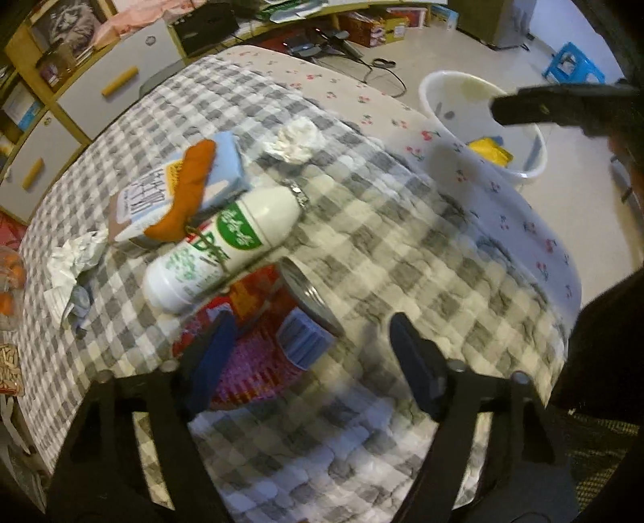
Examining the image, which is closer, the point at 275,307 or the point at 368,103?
the point at 275,307

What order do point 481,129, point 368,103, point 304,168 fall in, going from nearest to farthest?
point 304,168
point 368,103
point 481,129

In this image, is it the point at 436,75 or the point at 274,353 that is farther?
the point at 436,75

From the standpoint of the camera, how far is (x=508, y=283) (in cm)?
13.3

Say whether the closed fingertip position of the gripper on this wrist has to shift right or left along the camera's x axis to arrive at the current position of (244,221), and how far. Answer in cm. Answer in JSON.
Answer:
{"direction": "left", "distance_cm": 3.6}

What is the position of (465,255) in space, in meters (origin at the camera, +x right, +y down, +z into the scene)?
(0.103, 0.002, 0.144)

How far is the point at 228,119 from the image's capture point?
20.9 cm

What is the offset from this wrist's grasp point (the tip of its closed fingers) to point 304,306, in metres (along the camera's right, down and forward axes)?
(-0.003, -0.014, -0.037)

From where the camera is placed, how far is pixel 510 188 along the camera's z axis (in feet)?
0.534

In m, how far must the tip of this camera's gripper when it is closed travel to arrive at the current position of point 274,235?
0.049

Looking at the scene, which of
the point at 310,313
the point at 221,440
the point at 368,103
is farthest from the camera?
the point at 368,103

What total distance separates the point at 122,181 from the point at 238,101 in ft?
0.501

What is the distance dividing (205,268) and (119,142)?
0.270m

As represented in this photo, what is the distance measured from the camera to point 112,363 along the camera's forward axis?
139 millimetres

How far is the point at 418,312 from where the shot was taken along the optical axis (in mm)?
137

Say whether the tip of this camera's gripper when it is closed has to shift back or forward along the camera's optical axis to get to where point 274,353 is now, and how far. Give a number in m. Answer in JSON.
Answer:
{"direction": "back", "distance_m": 0.032}

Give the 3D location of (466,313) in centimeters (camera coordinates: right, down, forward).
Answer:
(9.8, 3.8, 13.2)

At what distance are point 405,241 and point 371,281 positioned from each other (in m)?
0.035

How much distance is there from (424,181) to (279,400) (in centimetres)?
18.0

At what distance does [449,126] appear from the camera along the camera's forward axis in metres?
0.324

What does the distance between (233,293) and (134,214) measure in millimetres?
100

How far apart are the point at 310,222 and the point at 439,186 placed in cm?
10.2

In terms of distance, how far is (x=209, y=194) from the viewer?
14.4cm

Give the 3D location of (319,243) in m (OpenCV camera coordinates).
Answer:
(0.005, -0.006, 0.158)

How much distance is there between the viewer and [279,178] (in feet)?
0.582

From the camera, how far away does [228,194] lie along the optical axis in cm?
14.7

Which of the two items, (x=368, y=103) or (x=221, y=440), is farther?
(x=368, y=103)
